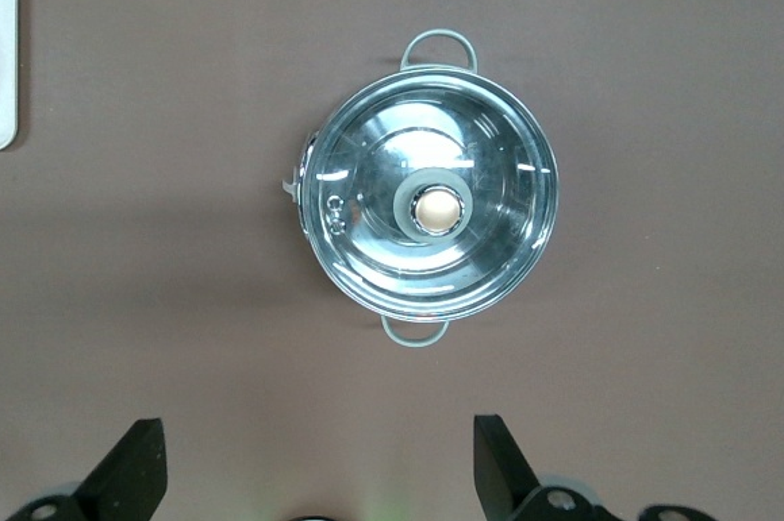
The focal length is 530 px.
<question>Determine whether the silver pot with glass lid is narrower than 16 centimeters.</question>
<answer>Nope</answer>
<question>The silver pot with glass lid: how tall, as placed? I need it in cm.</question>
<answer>18.1 centimeters</answer>
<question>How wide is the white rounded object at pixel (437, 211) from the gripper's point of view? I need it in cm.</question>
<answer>4.0 centimeters</answer>
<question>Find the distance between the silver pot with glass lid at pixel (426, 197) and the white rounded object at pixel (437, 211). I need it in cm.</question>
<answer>1.5 centimeters</answer>
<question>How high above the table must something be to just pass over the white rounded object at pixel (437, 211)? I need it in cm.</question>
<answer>18.3 centimeters</answer>
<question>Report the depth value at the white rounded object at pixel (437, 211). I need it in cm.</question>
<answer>44.1 centimeters</answer>
